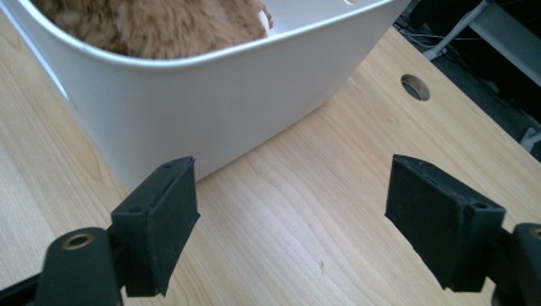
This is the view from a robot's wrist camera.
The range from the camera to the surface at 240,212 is 22.6 cm.
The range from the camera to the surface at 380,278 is 23.7 cm.
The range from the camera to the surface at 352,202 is 26.5 cm.
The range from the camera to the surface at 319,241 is 23.5 cm.
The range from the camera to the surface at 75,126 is 21.7 cm.
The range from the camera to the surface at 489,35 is 156.3 cm.
